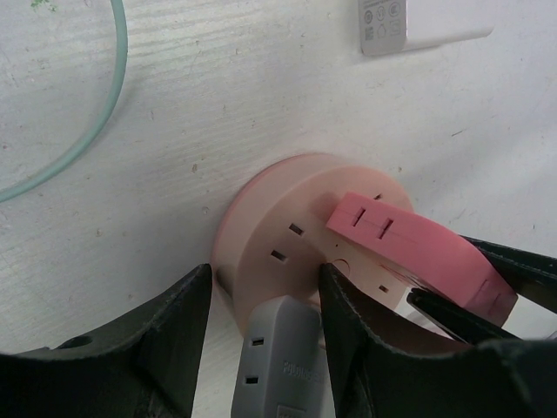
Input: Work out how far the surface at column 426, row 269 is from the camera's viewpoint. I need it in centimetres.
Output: 9.7 centimetres from the camera.
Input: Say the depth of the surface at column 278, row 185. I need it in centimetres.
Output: About 13.7 centimetres.
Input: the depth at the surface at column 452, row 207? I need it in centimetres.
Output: Estimated at 22.1 centimetres.
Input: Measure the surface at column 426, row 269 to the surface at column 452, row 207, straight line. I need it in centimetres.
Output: About 14.3 centimetres apart.
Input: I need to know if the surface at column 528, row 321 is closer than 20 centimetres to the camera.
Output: no
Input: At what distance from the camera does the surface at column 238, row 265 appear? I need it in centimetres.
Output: Maybe 13.0 centimetres.
